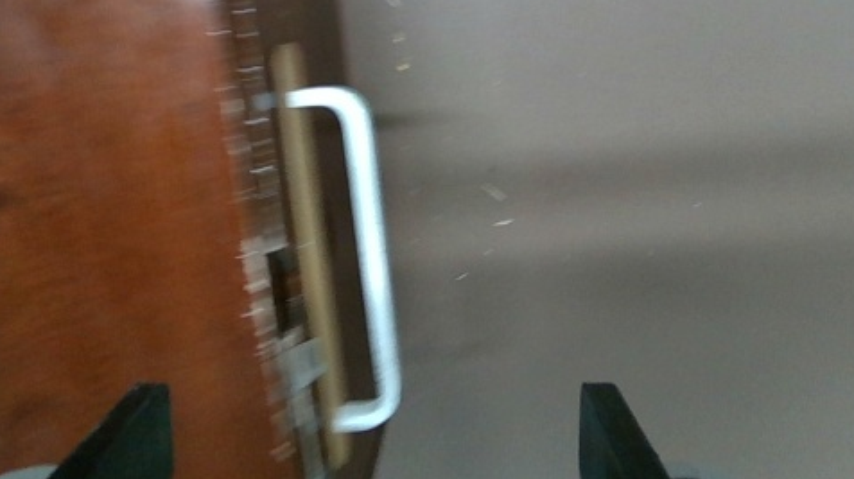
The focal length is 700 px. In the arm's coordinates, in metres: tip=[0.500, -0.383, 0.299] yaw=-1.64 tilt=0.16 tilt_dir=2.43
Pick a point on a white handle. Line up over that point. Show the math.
White handle: pixel (372, 413)
Spot straight below the gripper: (448, 138)
Offset right in the image ≈ -0.028 m
Offset up in the image ≈ -0.099 m
Image right, in the arm's axes = (cos(yaw), sin(yaw)) = (cos(-1.64), sin(-1.64)) = (-0.069, -0.998)
Image up, in the arm's axes = (-sin(yaw), cos(yaw)) = (0.998, -0.069)
Move = offset right * image right + offset up * image up = -0.028 * (-0.069, -0.998) + (-0.099) * (0.998, -0.069) = (-0.097, 0.035) m
New position = tip + move = (0.500, -0.383) + (-0.097, 0.035) = (0.403, -0.348) m
Distance to move = sqrt((-0.097)^2 + 0.035^2) = 0.103 m
Lined up before moving (within 0.02 m)? 0.103 >= 0.02, so no
